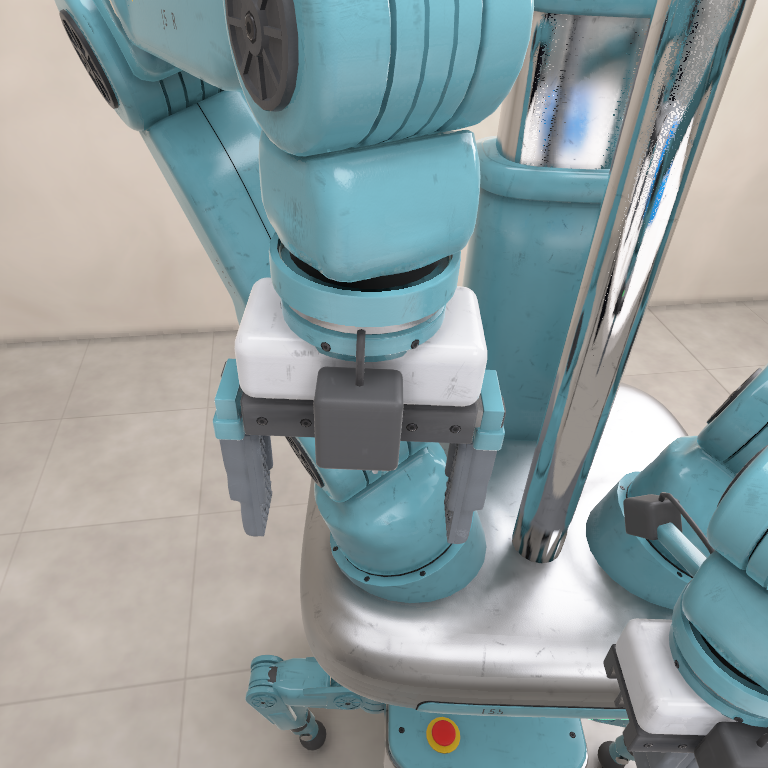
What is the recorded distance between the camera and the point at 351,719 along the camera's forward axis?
1124mm

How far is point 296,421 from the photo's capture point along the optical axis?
25.0cm

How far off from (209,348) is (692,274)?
1.76m

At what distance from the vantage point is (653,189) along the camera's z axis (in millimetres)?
388

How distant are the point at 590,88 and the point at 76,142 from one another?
1560 millimetres

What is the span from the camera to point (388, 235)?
0.616 ft

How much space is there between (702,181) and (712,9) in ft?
6.55

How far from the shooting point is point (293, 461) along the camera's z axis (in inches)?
64.10

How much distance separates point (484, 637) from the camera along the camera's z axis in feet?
1.85

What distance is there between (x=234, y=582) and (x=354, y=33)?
4.387ft

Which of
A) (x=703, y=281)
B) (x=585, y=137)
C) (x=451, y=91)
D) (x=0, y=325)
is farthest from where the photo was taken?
(x=703, y=281)

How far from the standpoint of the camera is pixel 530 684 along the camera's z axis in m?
0.55

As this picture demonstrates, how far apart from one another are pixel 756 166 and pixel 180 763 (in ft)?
7.63

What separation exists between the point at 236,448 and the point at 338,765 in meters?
1.01

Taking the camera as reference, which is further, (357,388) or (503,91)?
(357,388)

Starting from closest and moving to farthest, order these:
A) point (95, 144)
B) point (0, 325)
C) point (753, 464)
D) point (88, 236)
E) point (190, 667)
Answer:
point (753, 464)
point (190, 667)
point (95, 144)
point (88, 236)
point (0, 325)

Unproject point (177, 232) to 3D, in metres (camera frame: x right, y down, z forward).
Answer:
(-0.624, -0.458, 1.858)

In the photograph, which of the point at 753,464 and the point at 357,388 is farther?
the point at 753,464

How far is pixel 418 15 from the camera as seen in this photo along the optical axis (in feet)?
0.49

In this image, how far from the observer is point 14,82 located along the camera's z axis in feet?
5.08

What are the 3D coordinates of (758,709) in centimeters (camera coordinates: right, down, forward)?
(16.5, 14.3, 27.0)

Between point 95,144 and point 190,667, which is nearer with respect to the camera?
point 190,667

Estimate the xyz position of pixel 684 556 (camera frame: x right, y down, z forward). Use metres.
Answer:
(0.163, 0.094, 0.333)
